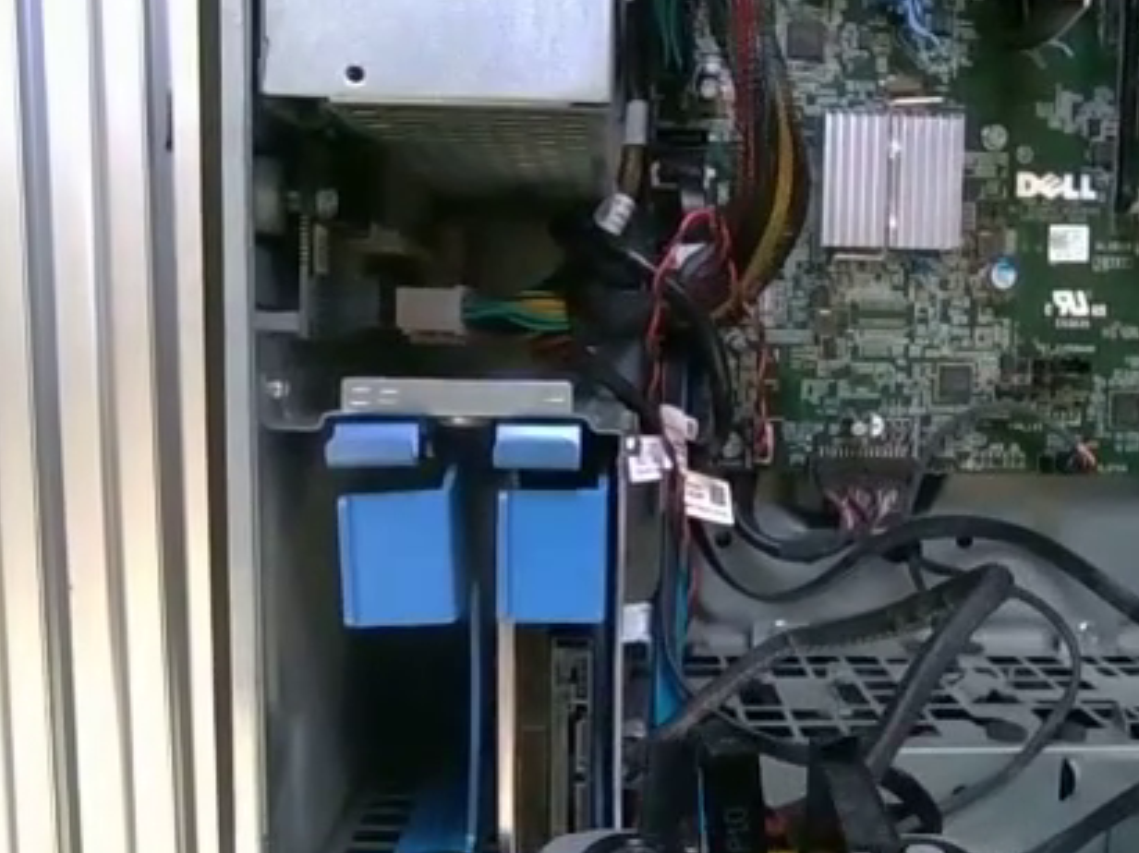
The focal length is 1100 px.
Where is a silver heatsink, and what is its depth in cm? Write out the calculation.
Position in the image: (896, 164)
Opposite edges: (895, 109), (895, 247)
Size in the image = 247 - 109 = 138 px
Actual size ≈ 4.2 cm
Depth = focal length × actual size / size in the image = 1100 × 4.2 / 138 = 33.5 cm
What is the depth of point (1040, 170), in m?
0.353
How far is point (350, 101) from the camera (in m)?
0.198
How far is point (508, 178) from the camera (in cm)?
28.7
